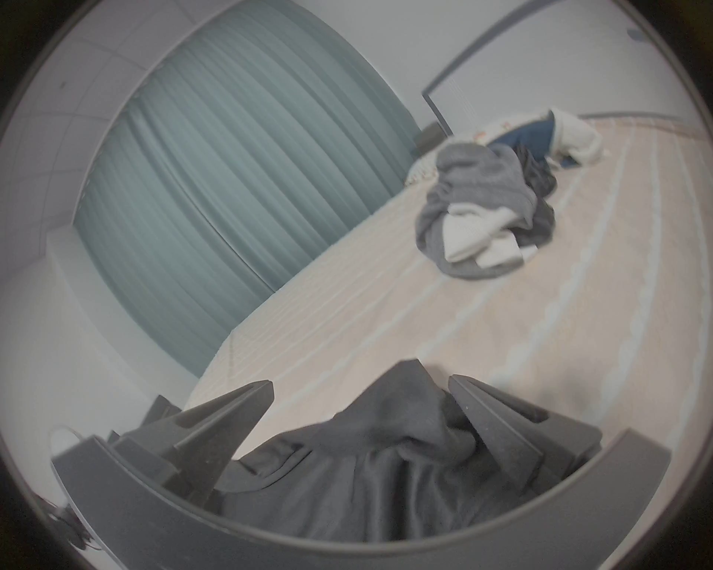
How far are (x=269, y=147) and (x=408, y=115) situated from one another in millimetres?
1070

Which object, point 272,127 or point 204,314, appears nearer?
point 272,127

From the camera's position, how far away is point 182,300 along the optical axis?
1.427m

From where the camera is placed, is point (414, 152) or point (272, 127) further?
point (414, 152)

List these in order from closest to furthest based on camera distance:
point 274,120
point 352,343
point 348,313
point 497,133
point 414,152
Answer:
1. point 352,343
2. point 348,313
3. point 497,133
4. point 274,120
5. point 414,152

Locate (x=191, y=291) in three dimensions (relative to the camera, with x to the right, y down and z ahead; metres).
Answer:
(-1.480, 0.055, 1.410)

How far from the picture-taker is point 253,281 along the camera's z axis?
57.31 inches

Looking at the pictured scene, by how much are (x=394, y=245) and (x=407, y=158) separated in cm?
125.3

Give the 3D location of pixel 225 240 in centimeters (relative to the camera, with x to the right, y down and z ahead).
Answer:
(-101.1, -34.4, 130.3)

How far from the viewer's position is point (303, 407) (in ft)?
0.767

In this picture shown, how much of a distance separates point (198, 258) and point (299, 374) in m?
1.623

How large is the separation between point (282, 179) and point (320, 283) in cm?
101.0

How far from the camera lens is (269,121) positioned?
3.379ft

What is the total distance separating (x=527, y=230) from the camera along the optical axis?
0.561 ft

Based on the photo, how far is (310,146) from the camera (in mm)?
1147

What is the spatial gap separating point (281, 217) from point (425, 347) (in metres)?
1.391

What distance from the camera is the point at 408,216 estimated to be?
1.914ft

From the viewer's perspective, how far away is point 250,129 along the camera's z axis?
102.7 centimetres

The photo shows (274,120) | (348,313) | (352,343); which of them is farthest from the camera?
(274,120)

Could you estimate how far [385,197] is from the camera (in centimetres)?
136.0

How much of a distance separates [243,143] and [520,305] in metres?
1.674

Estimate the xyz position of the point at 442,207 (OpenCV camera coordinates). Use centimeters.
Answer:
(13.7, -12.2, 27.6)
